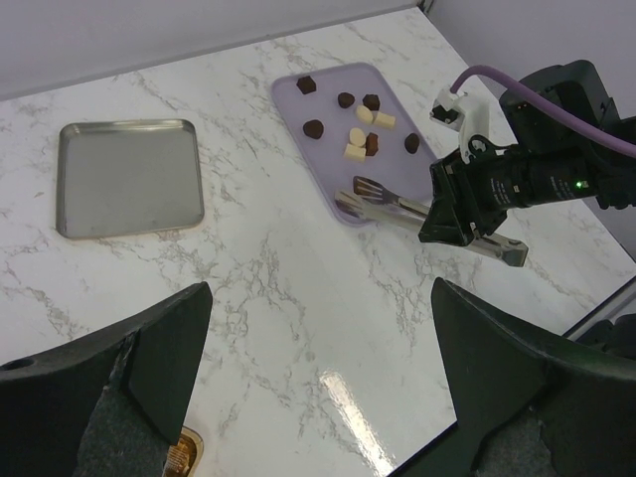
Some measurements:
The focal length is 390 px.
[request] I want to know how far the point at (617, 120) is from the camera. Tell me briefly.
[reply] Looks like 31.4 cm.
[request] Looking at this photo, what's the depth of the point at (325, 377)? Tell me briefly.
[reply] Around 49.6 cm.
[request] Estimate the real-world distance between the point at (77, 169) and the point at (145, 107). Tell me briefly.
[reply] Just about 14.3 cm.
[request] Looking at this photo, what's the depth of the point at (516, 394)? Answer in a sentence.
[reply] The depth is 8.4 cm.
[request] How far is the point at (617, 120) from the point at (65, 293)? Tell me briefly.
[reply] Roughly 60.1 cm.
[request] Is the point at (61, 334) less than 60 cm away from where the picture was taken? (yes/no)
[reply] yes
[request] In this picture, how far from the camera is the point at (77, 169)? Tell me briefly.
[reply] Close to 54.0 cm.
